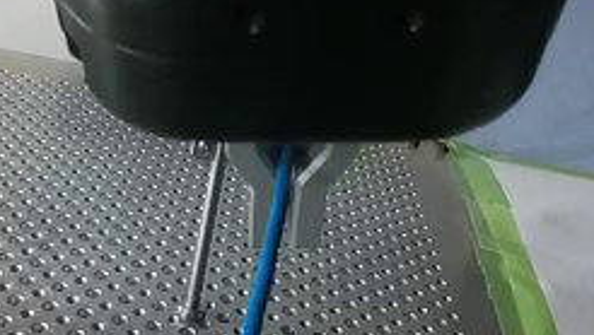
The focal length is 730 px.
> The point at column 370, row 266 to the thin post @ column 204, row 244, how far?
Roughly 0.160 meters.
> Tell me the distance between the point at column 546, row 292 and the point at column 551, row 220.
Roughly 0.138 meters.
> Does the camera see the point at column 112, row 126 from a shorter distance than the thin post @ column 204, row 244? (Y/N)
N.
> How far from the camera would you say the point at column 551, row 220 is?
Roughly 0.678 meters.
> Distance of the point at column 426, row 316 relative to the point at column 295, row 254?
Roughly 0.098 meters.
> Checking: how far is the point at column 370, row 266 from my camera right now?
Roughly 0.527 meters.
